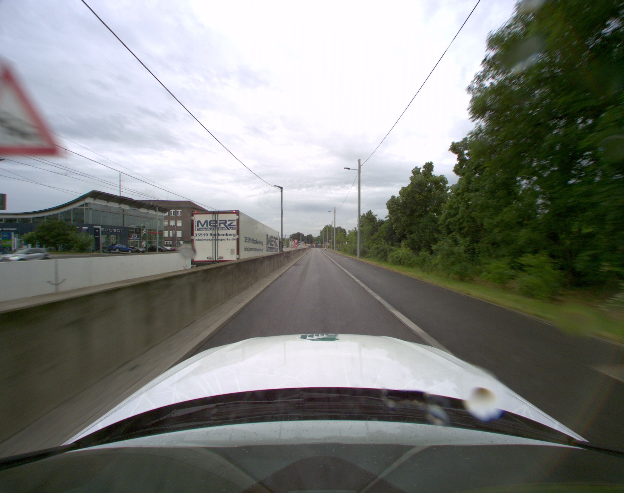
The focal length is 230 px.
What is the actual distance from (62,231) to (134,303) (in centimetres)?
5432

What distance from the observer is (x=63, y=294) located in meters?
10.2

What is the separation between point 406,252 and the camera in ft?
53.5

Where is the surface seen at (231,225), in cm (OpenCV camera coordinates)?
(-434, -101, 1199)

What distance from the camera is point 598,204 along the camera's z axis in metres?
5.54

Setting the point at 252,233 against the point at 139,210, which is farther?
the point at 139,210

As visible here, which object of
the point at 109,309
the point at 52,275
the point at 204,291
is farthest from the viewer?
the point at 52,275

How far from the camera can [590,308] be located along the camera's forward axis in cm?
591

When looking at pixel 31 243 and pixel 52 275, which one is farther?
pixel 31 243

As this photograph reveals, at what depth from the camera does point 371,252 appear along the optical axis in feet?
87.2

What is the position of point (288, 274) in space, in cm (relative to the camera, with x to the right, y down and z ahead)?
(-148, 151, 1222)

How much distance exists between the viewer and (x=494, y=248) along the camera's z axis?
13.4 metres

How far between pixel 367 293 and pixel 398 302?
138cm

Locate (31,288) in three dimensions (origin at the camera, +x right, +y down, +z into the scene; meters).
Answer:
(-11.69, 1.74, 9.59)

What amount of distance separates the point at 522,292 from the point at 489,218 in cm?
702

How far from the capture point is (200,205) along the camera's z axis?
11.4m

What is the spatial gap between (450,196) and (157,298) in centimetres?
2072

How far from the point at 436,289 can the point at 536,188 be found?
707cm

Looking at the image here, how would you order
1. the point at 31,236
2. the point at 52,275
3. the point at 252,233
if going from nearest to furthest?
the point at 52,275 → the point at 252,233 → the point at 31,236

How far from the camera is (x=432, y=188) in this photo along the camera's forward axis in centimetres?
2466

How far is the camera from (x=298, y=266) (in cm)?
1639

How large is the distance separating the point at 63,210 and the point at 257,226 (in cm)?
5145

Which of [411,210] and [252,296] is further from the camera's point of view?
[411,210]
